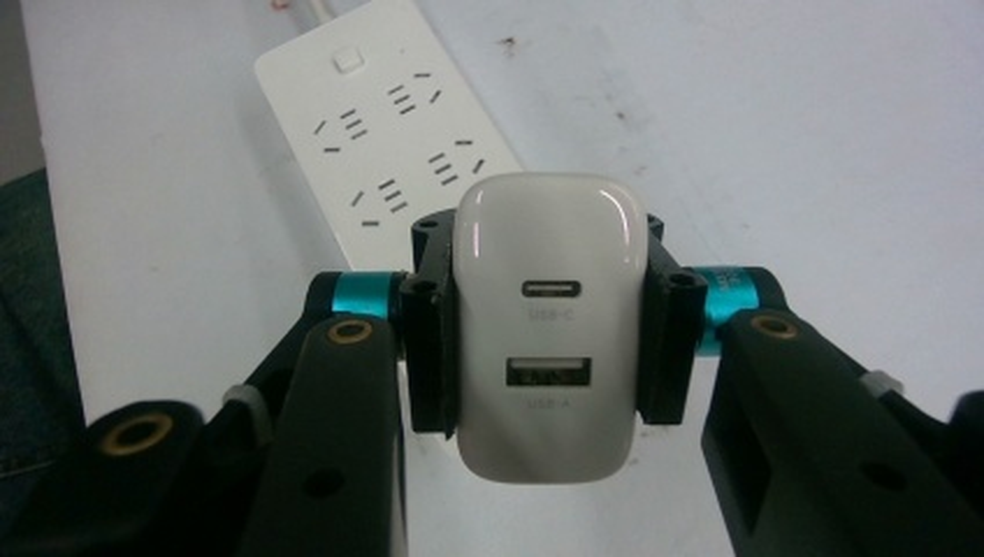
Before I pick it up, is the white USB charger wider than 7 cm? Reply YES or NO. NO
What's the overall length of the white USB charger? Report lengths in centimetres. Answer in a sentence. It's about 5.9 cm long.
